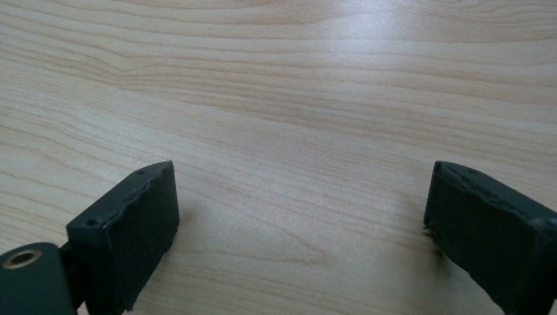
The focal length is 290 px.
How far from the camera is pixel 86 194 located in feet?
0.34

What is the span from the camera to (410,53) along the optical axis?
5.42 inches

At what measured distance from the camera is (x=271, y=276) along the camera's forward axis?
9.1 centimetres

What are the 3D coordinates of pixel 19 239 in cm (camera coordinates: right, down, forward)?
(-8.8, 2.8, 9.6)

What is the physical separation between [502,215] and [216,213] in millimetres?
81

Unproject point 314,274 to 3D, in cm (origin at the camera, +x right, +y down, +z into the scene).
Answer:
(1.2, 3.8, 9.1)

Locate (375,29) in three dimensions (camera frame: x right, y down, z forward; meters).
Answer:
(0.050, -0.066, 0.146)

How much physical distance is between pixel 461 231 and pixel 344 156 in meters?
0.05

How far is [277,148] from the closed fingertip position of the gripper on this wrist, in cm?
1.3

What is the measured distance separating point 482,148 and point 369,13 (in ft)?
0.29

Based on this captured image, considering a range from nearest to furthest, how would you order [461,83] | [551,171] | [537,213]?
[537,213] < [551,171] < [461,83]

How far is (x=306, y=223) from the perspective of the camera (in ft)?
0.32

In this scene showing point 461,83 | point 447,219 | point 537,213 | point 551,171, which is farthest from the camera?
point 461,83

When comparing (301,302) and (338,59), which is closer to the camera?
(301,302)

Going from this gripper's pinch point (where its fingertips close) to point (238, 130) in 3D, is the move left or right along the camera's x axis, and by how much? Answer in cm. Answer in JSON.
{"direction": "left", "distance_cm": 2.5}

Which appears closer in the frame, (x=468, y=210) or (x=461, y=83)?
(x=468, y=210)

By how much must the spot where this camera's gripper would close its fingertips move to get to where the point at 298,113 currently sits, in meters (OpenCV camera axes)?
(0.000, -0.025, 0.009)

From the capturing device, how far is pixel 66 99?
0.409ft

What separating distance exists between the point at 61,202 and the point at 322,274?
0.10 metres

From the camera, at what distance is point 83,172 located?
10.8 cm

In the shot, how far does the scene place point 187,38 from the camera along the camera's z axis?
14.3 centimetres

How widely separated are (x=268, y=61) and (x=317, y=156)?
0.06m

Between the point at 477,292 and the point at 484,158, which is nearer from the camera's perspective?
the point at 477,292

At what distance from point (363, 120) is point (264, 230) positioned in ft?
0.20

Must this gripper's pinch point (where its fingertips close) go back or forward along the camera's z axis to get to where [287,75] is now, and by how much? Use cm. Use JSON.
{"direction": "forward", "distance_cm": 1.9}

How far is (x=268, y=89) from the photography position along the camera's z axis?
0.13m

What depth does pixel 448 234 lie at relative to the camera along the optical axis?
3.06 inches
